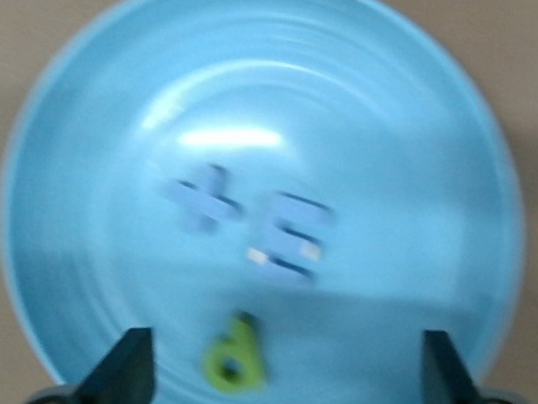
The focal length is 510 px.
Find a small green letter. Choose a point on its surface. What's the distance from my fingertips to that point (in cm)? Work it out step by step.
Where the fingertips would meet: at (287, 363), depth ≈ 16.4 cm
Small green letter: at (234, 353), depth ≈ 21.3 cm
Ahead = object depth - fingertip depth = 21.3 - 16.4 = 4.9 cm
Right of the fingertips ≈ -2.5 cm
Down from the fingertips ≈ 1.5 cm
Distance = √(ahead² + right² + down²) = √(4.9² + (-2.5)² + 1.5²) = 5.7 cm
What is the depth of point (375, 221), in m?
0.208
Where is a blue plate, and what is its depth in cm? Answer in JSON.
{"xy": [459, 101], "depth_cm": 18.7}
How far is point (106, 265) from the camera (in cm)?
21.7
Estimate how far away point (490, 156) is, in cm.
18.7
